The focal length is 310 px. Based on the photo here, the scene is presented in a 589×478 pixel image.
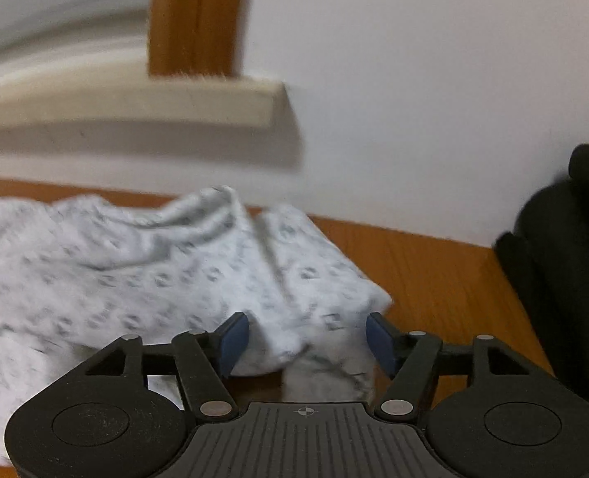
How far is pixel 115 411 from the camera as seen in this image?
48 mm

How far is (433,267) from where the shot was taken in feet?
0.783

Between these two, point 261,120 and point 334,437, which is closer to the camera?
point 334,437

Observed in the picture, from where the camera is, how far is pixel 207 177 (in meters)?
0.263

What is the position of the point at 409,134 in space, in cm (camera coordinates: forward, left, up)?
(22.4, -9.1, 8.4)

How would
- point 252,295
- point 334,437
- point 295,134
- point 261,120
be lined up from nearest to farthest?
point 334,437 < point 252,295 < point 261,120 < point 295,134

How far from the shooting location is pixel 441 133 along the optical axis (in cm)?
21.9

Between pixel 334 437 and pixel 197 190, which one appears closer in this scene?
pixel 334 437

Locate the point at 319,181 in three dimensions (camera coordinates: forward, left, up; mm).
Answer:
(255, -21, 48)

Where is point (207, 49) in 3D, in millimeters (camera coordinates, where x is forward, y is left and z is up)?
(181, 62, 132)

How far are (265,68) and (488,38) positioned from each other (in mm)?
176

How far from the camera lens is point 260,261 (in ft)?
0.536

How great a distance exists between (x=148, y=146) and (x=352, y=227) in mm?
201

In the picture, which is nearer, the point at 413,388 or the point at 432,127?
the point at 413,388

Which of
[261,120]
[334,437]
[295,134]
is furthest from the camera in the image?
[295,134]

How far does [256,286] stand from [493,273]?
0.723ft

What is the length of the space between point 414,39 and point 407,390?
0.221 meters

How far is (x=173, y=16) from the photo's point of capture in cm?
16.4

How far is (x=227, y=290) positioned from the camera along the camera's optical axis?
0.160 m

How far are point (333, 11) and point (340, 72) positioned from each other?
47mm

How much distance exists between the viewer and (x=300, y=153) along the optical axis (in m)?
0.242

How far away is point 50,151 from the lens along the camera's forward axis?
0.843 ft

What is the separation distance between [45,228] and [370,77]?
26.6 centimetres
